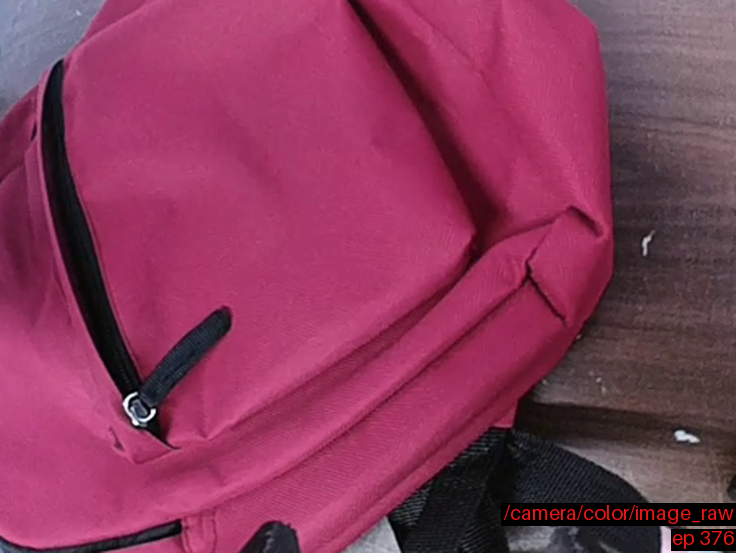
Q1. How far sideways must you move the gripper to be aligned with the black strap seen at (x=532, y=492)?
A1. right by 3.5 centimetres

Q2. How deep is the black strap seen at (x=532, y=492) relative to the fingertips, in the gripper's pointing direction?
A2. 4.9 centimetres

